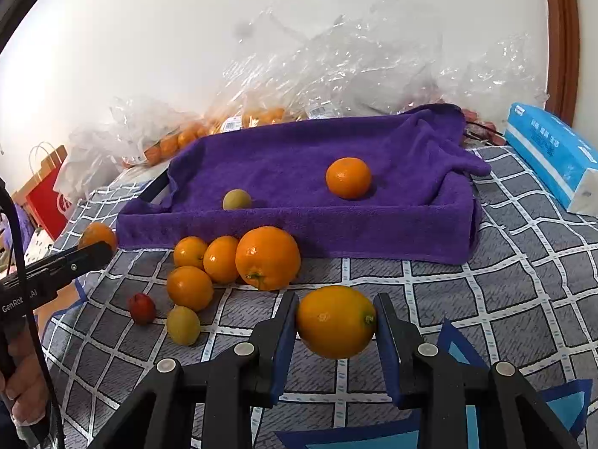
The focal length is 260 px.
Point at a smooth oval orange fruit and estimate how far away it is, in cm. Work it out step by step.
Pixel: (348, 176)
Edge pixels: (325, 178), (371, 178)
Size in pixels = 371 - 325 = 46 px
Real size ~ 4.0 cm
Distance from the camera = focal length * real size / size in pixels = 260 * 4.0 / 46 = 22.6 cm
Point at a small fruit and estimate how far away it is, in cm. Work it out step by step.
Pixel: (268, 255)
Edge pixels: (235, 258), (300, 258)
Size in pixels = 300 - 235 = 65 px
Real size ~ 4.1 cm
Distance from the camera = focal length * real size / size in pixels = 260 * 4.1 / 65 = 16.4 cm
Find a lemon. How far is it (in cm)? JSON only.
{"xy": [183, 325], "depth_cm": 13.5}
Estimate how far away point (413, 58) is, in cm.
26.8
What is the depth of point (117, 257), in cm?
21.3
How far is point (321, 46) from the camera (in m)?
0.35
